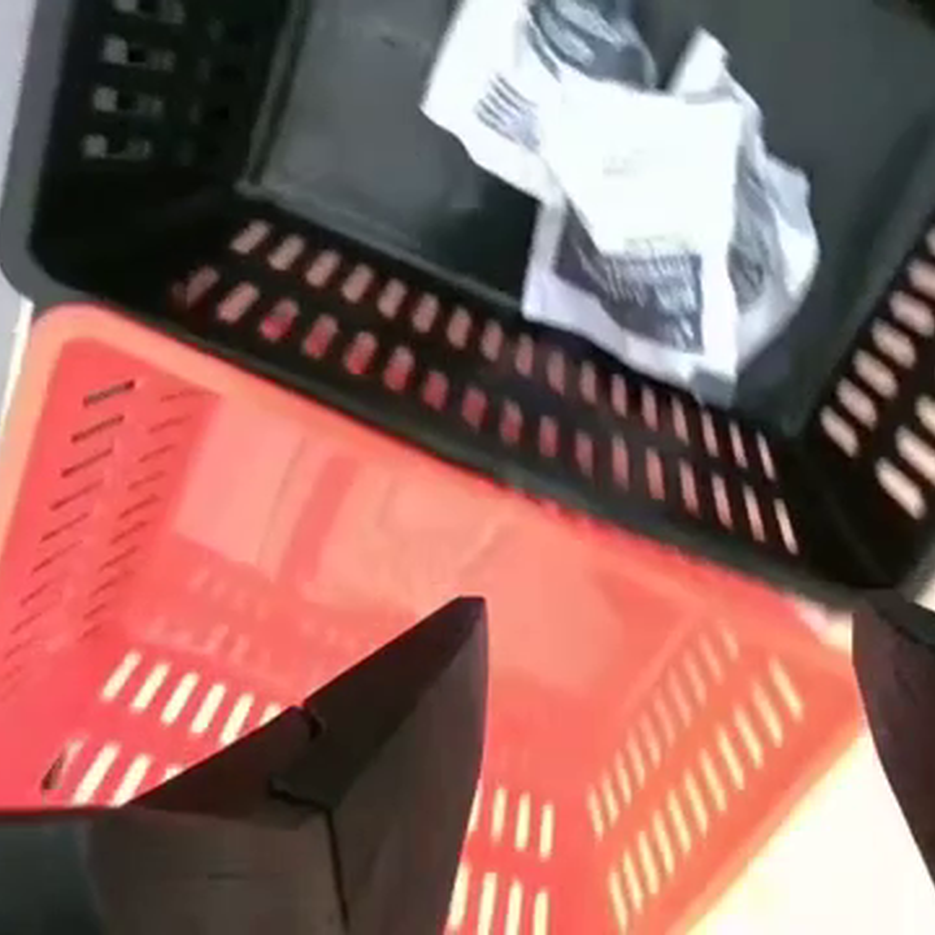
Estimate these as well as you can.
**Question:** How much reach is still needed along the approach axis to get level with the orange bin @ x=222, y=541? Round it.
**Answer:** About 8 cm, forward only.

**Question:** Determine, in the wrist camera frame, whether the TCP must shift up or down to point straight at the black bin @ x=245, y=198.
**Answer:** The answer is up.

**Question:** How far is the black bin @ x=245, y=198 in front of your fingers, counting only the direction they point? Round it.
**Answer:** 7 cm or so.

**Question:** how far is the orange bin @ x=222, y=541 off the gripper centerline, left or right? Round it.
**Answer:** Something like 10 cm left.

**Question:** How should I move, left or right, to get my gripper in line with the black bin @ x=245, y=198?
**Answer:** Left, no doubt.

